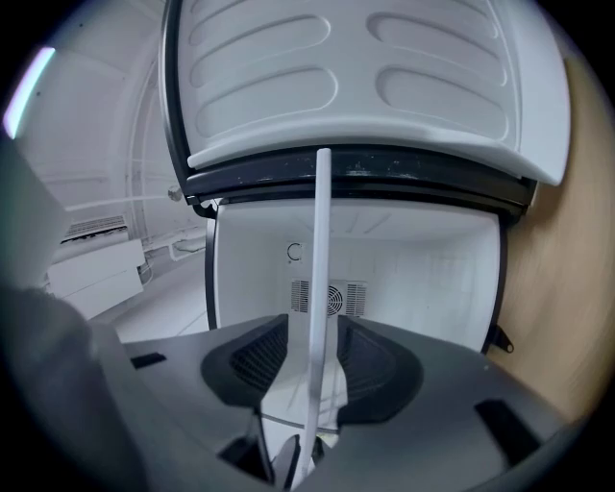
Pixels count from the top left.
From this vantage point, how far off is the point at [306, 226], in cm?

That's 27.3 cm.

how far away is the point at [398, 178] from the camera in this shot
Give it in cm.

Maybe 10.3 cm.

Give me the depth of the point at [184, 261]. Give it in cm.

Roughly 201.3 cm.

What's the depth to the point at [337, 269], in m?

About 0.369 m from the camera.

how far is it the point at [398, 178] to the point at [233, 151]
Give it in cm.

Around 14.4 cm, point to point.

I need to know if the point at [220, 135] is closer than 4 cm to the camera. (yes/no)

no

